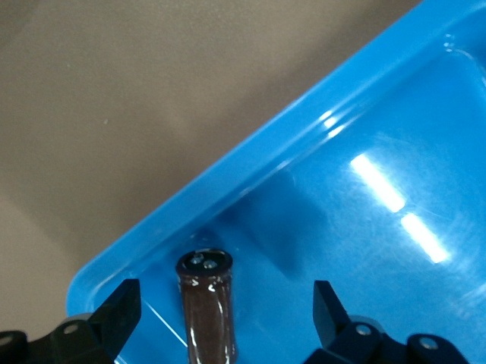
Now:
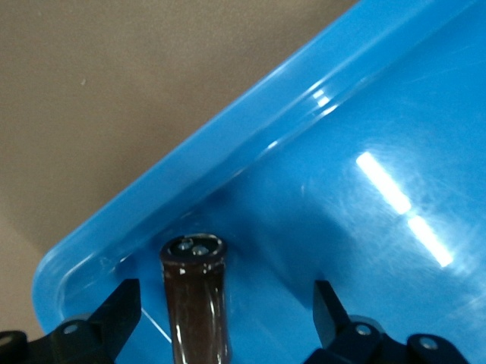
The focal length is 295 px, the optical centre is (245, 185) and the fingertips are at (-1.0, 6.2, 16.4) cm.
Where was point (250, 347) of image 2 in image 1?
[253, 346]
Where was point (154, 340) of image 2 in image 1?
[169, 342]
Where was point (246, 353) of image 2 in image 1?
[250, 351]
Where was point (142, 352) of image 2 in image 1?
[158, 352]
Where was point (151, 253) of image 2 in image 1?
[166, 266]
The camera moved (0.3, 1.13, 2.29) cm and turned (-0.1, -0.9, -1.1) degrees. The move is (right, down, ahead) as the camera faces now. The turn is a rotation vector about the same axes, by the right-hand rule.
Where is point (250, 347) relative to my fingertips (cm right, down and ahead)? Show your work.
In image 1: (253, 346)
Lens distortion: small
With the camera's turn undone = (253, 346) rotated by (0.1, 0.9, 1.1) degrees = (255, 346)
Disparity in x = 255 - 250 = 5 px, too small to triangulate
Estimated depth ≈ 15.8 cm
Right of the camera = (x - centre x) · depth / focal length = (250 - 245) · 15.8 / 295 = 0.3 cm
Down from the camera = (y - centre y) · depth / focal length = (347 - 185) · 15.8 / 295 = 8.7 cm
From the fingertips = (right, down, depth) - fingertips = (0.3, 8.7, 15.8) - (-1.0, 6.2, 16.4) = (1.3, 2.5, -0.6) cm
Would the fingertips close on that exact spot? no
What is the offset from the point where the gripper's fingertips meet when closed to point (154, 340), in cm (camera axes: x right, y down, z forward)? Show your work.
In image 1: (169, 342)
Lens distortion: small
With the camera's turn undone = (169, 342) rotated by (0.1, 0.9, 1.1) degrees = (171, 339)
Disparity in x = 171 - 154 = 17 px
Pixels from centre = 171 - 245 = -74 px
Depth = (focal length · move right - pixels from centre · move ahead) / disparity = (295 · 0.3 - (-74) · 2.29) / 17 = (88.5 - (-169.46)) / 17 = 257.96 / 17 = 15.2 cm
Right of the camera = (x - centre x) · depth / focal length = (154 - 245) · 15.2 / 295 = -4.7 cm
Down from the camera = (y - centre y) · depth / focal length = (340 - 185) · 15.2 / 295 = 8.0 cm
From the fingertips = (right, down, depth) - fingertips = (-4.7, 8.0, 15.2) - (-1.0, 6.2, 16.4) = (-3.7, 1.8, -1.2) cm
Would the fingertips close on that exact spot? maybe
